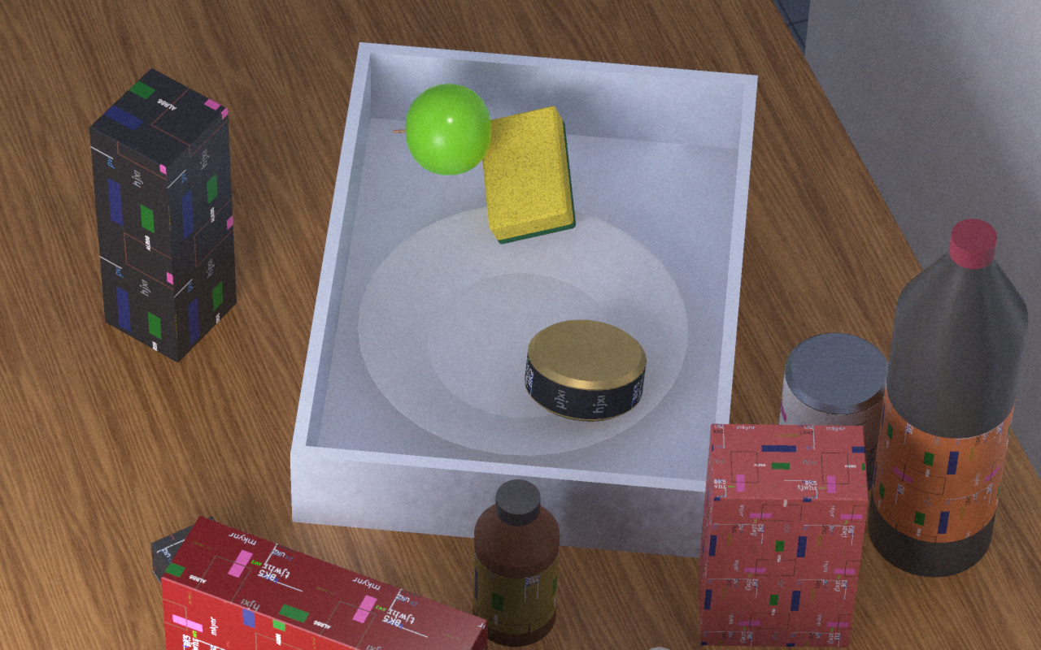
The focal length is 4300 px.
the bottle at x=516, y=566 / the sponge at x=528, y=176 distance (feet)	1.3
distance from point x=72, y=109 to the box at x=164, y=214 (feet)	1.0
distance camera to the box at x=164, y=214 (feet)	9.8
the bottle at x=516, y=566 camera depth (feet)	9.5
Distance (point x=1029, y=348, point x=516, y=233) (feet)	1.7
point x=72, y=109 observed depth (feet)	10.8
point x=215, y=309–point x=710, y=54 distance (feet)	1.5
spatial distance point x=690, y=366 to point x=178, y=307 (feet)	1.2
